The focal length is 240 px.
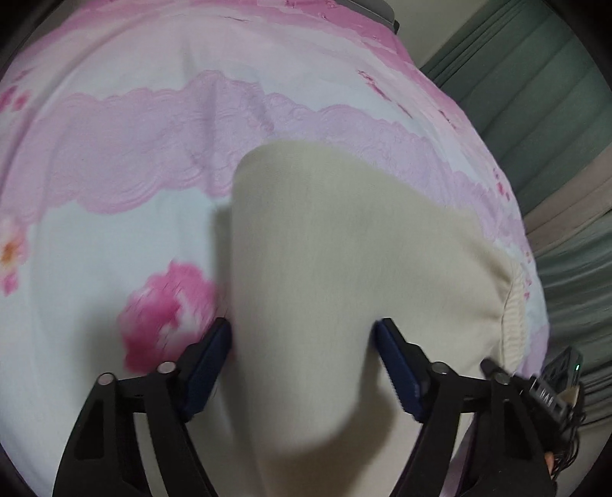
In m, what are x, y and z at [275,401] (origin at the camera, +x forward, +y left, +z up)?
(0.081, 0.011, -0.056)

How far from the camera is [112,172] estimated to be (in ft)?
0.362

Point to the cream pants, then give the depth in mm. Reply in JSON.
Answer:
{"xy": [344, 245], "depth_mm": 106}

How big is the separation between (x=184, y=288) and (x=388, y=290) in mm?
106

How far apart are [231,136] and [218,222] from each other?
0.234 ft

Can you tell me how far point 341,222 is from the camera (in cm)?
10.6

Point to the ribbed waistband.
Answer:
[513, 325]

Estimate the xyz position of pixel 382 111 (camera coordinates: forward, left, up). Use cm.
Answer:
(24.4, -10.2, 18.8)

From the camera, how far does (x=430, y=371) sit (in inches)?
2.65

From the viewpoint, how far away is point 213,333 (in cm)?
8.9

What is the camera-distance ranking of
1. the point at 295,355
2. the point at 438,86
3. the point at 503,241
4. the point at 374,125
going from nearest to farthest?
the point at 295,355 < the point at 374,125 < the point at 503,241 < the point at 438,86

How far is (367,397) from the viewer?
0.099 metres

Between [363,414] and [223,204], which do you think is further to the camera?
[223,204]

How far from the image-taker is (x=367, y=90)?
25.1 cm

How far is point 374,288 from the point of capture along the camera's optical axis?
0.114 meters

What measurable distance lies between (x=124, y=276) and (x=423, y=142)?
0.362m

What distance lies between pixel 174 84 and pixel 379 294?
0.755 feet

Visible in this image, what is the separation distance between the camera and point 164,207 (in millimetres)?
118

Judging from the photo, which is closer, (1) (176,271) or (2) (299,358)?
(2) (299,358)
